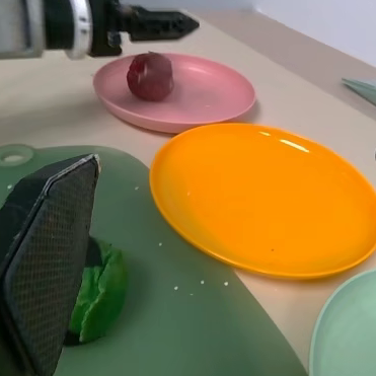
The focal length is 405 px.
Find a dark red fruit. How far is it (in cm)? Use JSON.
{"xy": [150, 76], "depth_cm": 45.2}
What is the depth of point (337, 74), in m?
0.660
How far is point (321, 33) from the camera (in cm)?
80.6
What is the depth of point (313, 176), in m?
0.384
